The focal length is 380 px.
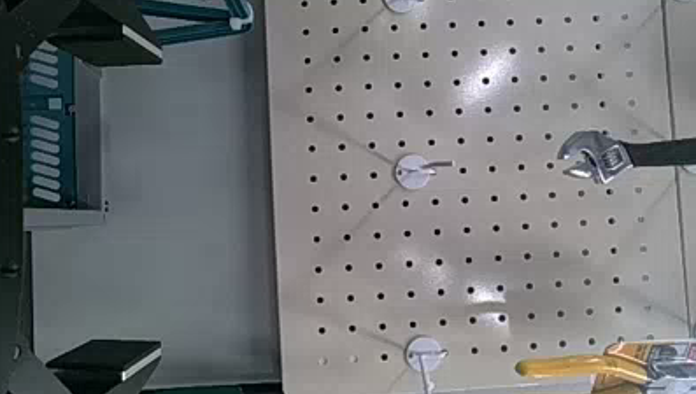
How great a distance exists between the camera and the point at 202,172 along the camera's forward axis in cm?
39.2

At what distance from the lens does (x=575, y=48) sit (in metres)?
0.374

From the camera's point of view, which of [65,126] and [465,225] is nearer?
[65,126]

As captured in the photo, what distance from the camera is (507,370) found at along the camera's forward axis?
35.9 centimetres

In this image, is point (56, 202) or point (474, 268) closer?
point (56, 202)

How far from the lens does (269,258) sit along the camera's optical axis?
390 mm

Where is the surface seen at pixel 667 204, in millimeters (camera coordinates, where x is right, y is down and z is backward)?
(313, 7, -370)

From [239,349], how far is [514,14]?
17.18 inches

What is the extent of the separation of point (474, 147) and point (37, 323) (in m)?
0.477

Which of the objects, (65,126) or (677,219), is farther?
(677,219)

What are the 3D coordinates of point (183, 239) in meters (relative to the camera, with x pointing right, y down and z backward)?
(-0.170, 0.044, -0.389)

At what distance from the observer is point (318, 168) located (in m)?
0.366

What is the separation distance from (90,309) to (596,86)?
55.9 cm

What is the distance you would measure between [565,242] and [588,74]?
16.8 centimetres

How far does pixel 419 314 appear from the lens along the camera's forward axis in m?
0.361

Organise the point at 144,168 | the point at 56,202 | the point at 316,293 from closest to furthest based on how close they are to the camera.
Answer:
the point at 56,202, the point at 316,293, the point at 144,168

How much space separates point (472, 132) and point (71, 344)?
46.0 centimetres

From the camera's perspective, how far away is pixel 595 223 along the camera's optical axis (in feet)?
1.205

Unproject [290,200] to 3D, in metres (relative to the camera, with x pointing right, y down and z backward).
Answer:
(-0.055, 0.004, -0.365)

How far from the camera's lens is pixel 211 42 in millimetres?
398

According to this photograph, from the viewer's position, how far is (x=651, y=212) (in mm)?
369

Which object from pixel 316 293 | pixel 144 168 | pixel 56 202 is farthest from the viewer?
pixel 144 168

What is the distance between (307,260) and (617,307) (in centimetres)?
30.5
